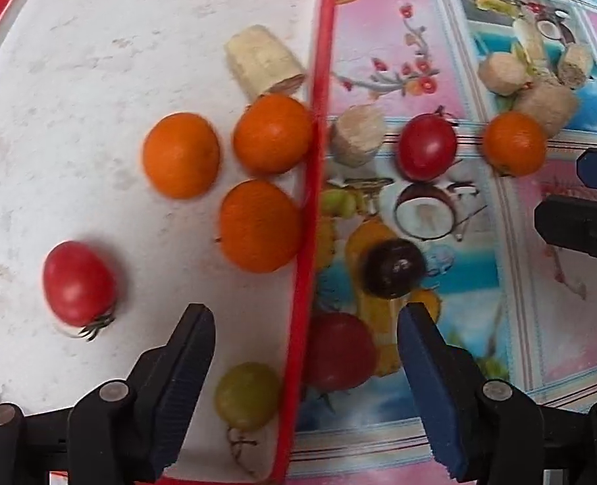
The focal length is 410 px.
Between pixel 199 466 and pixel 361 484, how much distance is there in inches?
2.81

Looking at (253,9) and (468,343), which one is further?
(253,9)

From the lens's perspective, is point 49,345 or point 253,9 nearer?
point 49,345

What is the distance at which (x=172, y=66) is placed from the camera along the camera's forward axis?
0.19 meters

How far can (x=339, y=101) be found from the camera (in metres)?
0.20

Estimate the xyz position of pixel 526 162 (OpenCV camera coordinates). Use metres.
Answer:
(0.115, -0.038, 0.178)

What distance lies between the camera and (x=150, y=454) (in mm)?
65

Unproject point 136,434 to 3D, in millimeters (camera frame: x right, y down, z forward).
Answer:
(-31, 38, 69)

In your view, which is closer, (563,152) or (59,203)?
(59,203)

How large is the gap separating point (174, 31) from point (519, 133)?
0.19 meters

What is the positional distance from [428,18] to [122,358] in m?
0.26

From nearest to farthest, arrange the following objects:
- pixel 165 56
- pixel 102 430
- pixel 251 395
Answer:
pixel 102 430, pixel 251 395, pixel 165 56

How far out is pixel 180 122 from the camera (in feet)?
0.50

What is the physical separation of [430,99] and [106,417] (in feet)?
0.70

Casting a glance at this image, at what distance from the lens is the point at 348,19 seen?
217mm

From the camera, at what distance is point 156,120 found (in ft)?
0.60

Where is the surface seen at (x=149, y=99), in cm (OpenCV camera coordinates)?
(-7.5, -7.0, 18.4)

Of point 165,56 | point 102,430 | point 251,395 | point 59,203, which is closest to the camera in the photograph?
point 102,430

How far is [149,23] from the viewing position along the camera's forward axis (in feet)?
0.64

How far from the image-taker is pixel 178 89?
0.615 ft

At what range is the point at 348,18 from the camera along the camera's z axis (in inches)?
8.57

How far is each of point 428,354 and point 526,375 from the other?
13.1 cm

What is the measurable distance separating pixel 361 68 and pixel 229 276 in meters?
0.13
